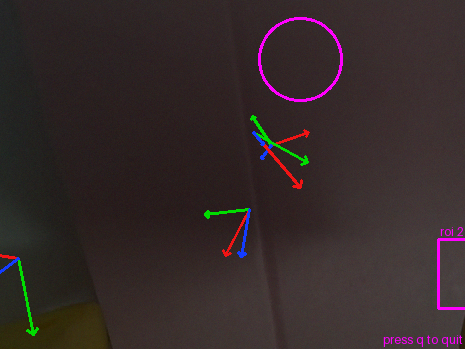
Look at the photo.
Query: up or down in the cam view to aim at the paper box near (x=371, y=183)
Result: Up.
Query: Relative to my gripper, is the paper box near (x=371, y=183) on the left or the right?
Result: I'd say right.
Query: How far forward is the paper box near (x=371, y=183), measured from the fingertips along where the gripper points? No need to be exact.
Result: 4 cm ahead.
